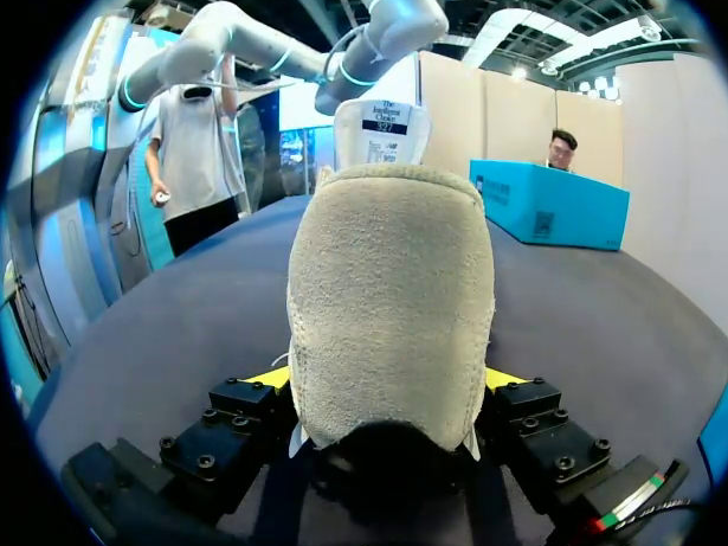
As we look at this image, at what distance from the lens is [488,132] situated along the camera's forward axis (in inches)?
68.79

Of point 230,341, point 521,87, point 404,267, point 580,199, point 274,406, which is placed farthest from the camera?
point 521,87

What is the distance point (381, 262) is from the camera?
0.06 meters

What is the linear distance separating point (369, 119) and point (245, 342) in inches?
7.89

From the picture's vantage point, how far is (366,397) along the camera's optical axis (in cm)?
5.9

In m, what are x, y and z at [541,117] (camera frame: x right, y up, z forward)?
(1.635, 1.496, 1.564)

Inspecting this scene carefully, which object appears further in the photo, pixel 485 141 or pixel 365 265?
pixel 485 141

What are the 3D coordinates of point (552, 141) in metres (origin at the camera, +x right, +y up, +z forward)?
(1.236, 0.900, 1.140)

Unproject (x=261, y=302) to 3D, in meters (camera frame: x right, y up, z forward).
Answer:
(-0.105, -0.030, 0.238)

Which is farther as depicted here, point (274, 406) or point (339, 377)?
point (274, 406)

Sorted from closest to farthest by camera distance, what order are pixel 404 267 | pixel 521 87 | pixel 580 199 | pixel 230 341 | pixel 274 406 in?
pixel 404 267 → pixel 274 406 → pixel 230 341 → pixel 580 199 → pixel 521 87

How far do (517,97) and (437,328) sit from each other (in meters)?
2.59

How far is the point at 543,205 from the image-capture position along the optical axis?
331mm

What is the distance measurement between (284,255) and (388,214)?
31.9cm

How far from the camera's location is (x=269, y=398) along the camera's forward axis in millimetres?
81

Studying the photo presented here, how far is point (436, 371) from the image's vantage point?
2.29 inches

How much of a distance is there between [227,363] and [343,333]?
0.15 meters

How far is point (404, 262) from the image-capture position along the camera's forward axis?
0.06 meters

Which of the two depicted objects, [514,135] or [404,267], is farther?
[514,135]

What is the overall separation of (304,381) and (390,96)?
1.96 metres

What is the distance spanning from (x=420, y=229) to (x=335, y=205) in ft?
0.07

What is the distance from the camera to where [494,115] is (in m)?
1.67

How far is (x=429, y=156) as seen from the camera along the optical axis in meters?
1.79
